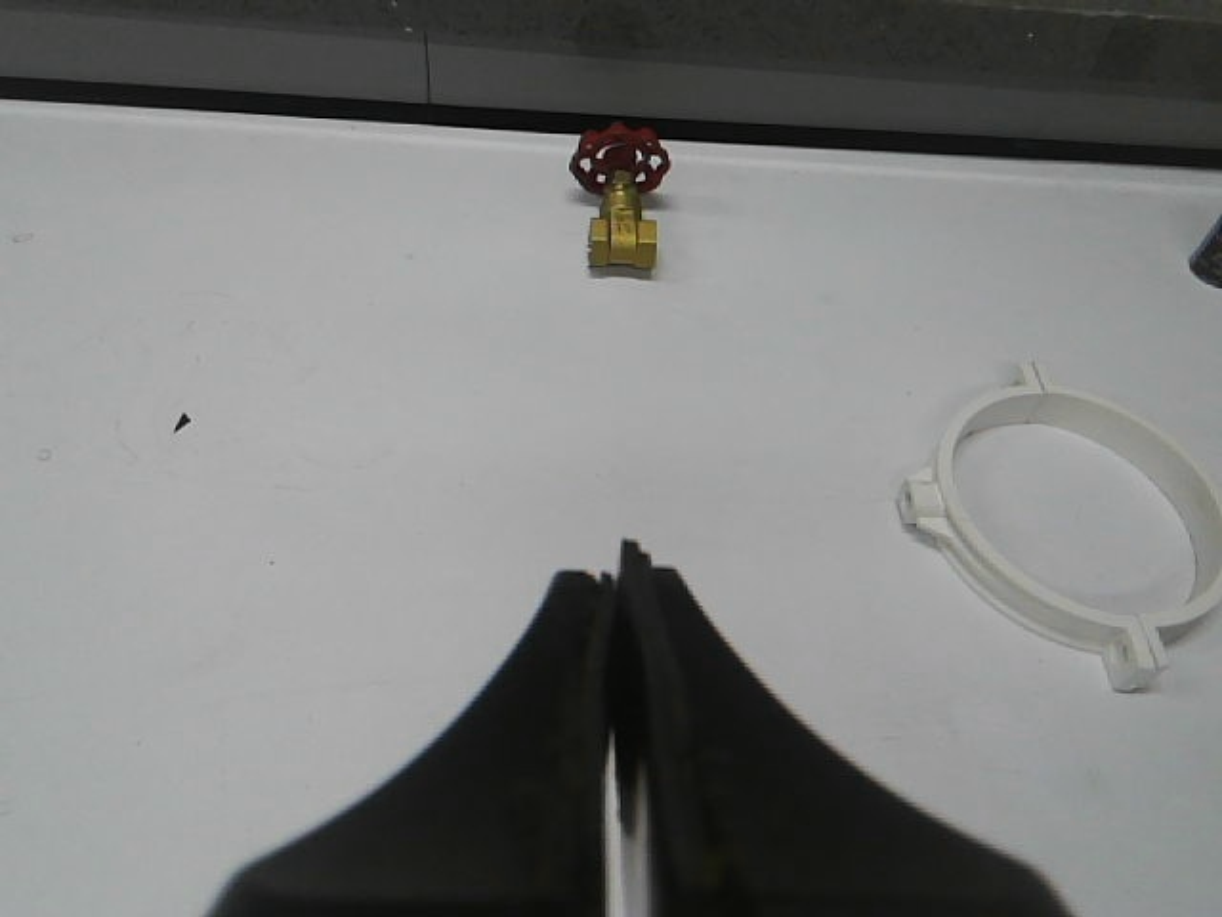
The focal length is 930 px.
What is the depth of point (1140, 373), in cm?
46.2
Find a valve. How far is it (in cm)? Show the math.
Position in the image: (617, 163)
Opposite edges: (615, 265), (621, 122)
Size in the image = √((621 - 615)² + (265 - 122)²) = 143 px
Real size ≈ 7.6 cm
Depth = focal length × real size / size in the image = 930 × 7.6 / 143 = 49.4 cm
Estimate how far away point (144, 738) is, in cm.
31.0
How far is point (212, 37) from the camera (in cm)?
51.4
